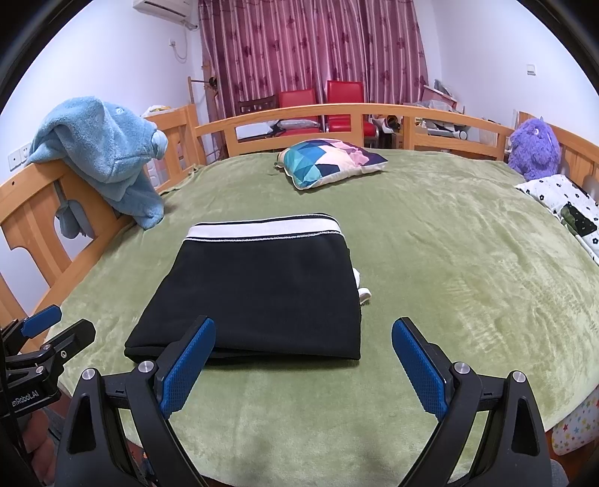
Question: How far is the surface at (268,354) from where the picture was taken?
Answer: 254 millimetres

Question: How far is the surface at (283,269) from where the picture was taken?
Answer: 336 millimetres

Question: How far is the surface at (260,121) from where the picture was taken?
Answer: 1009 millimetres

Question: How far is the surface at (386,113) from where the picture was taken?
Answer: 924 millimetres

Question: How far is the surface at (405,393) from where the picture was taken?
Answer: 213 millimetres

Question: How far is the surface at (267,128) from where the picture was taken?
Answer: 1812 millimetres

